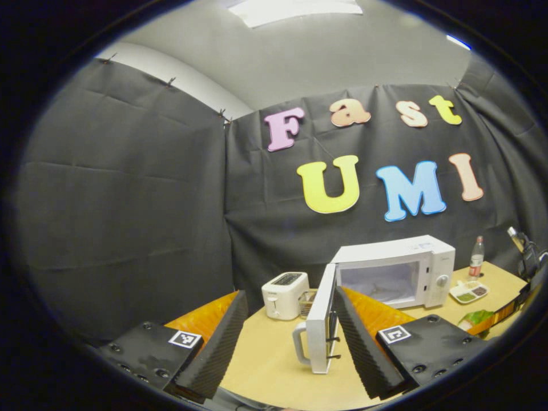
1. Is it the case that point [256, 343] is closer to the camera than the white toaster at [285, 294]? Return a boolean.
true
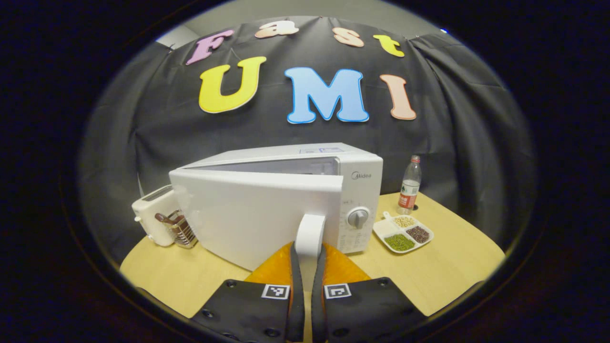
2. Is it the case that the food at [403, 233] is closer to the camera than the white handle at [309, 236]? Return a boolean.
false
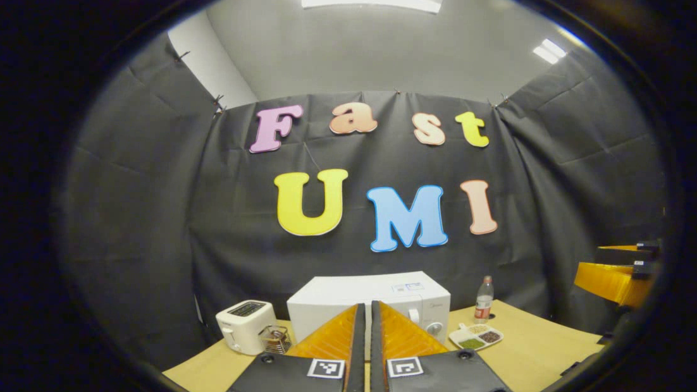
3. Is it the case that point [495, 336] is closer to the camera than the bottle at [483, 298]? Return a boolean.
true
